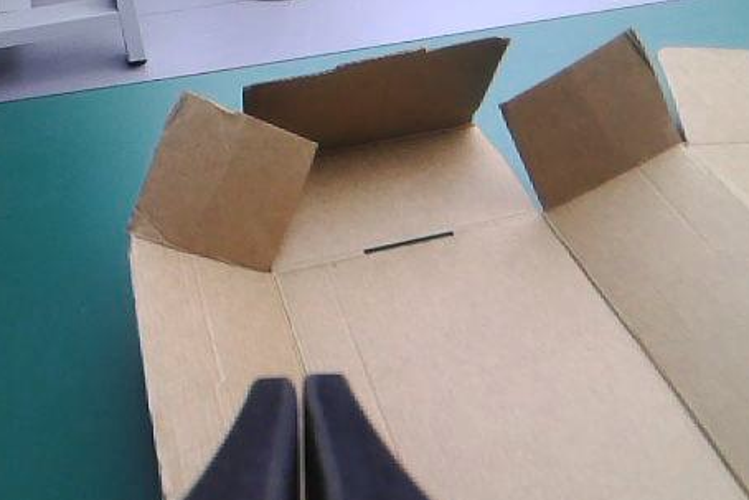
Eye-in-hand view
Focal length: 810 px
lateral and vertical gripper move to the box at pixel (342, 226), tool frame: right: 3.6 cm, down: 11.9 cm
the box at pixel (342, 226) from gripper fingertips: 41.0 cm
